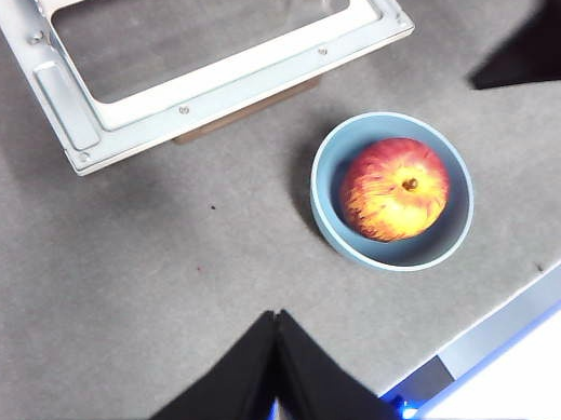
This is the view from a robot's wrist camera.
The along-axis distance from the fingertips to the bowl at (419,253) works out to 8.9 inches.
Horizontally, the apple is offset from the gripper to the right.
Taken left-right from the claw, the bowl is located 4.1 inches right.
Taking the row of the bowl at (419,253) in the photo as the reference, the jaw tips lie below it.
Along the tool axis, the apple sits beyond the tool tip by 8.6 inches.
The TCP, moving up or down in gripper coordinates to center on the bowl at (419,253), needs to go 2.9 inches down.
